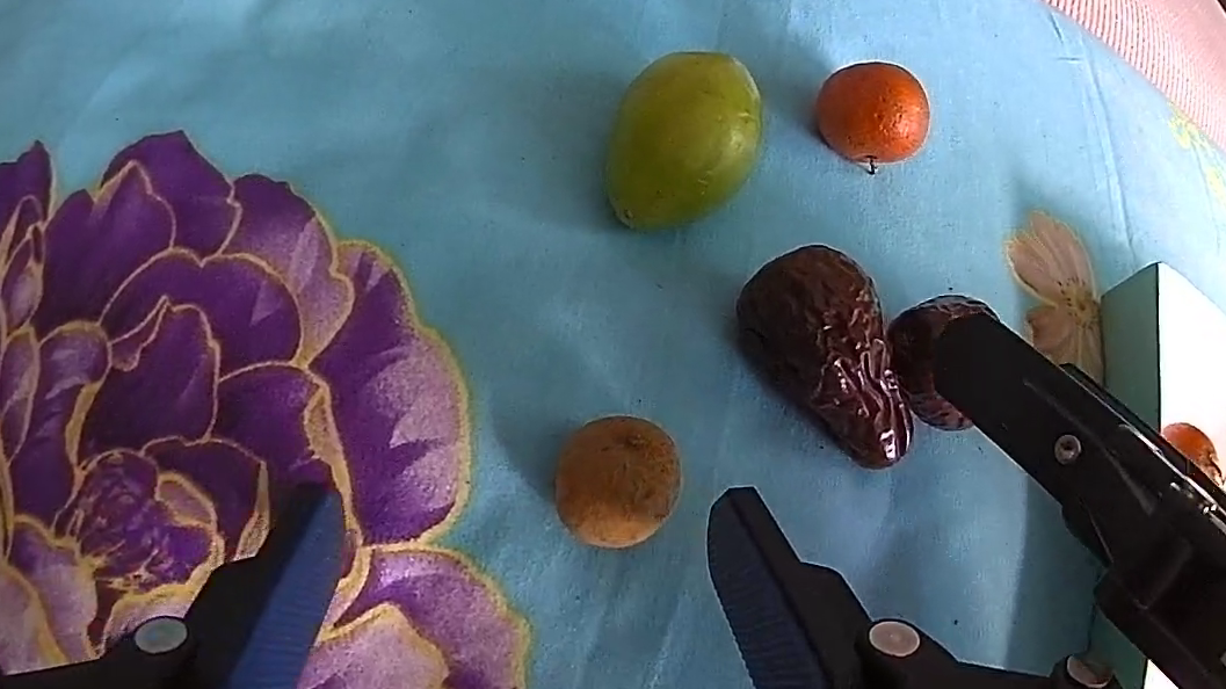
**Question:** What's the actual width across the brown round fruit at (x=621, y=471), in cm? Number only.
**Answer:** 2.4

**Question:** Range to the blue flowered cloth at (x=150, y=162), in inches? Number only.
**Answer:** 5.9

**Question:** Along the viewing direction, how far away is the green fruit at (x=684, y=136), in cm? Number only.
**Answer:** 15.4

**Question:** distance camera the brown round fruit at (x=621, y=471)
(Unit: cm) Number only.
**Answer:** 12.6

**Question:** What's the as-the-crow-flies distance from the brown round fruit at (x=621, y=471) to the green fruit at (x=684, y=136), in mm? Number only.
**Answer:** 76

